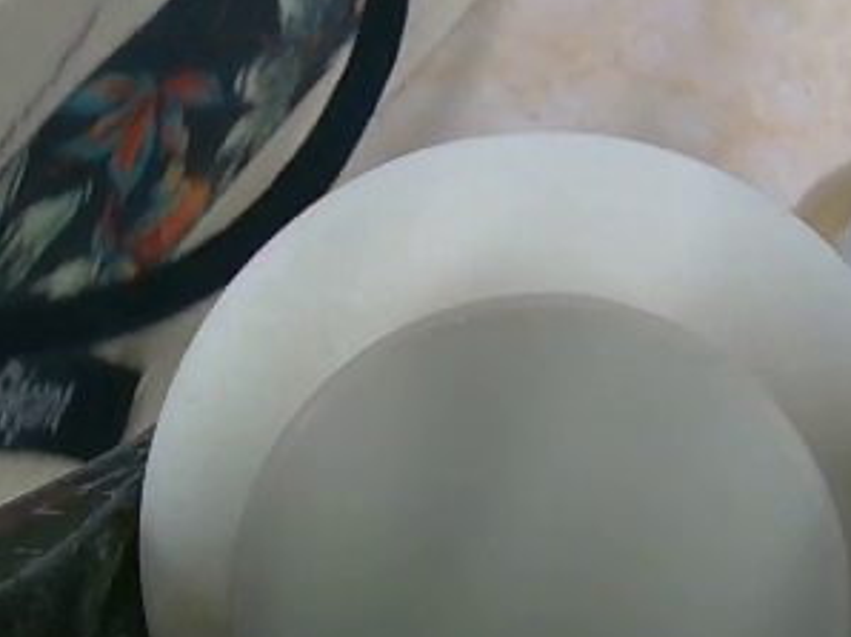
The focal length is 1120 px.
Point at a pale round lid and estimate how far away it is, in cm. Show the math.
Pixel: (544, 575)
Edge pixels: (232, 598), (849, 598)
Apparent size = 849 - 232 = 617 px
True size: about 4.8 cm
Depth = focal length * true size / apparent size = 1120 * 4.8 / 617 = 8.7 cm
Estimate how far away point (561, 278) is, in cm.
9.5
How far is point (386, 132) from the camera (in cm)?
45.7
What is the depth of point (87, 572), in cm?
8.7
